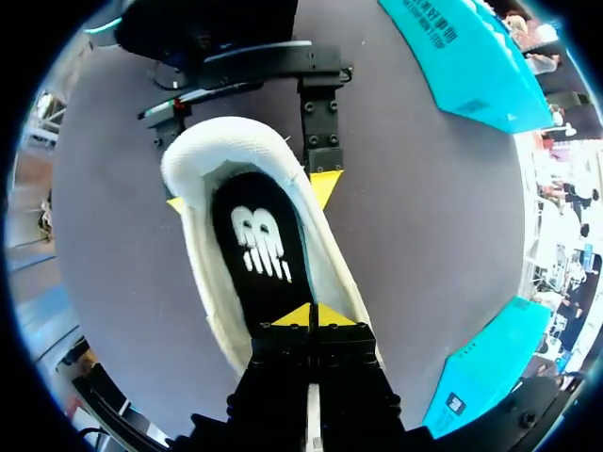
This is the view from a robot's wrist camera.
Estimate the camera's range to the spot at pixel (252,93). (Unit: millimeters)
~152 mm

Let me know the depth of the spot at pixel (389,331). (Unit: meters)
~0.209 m

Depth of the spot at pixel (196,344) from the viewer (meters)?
~0.166 m

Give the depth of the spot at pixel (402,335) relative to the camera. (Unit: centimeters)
~21.5 cm

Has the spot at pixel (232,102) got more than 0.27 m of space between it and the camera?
nope

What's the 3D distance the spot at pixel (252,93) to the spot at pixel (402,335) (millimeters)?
~327 mm

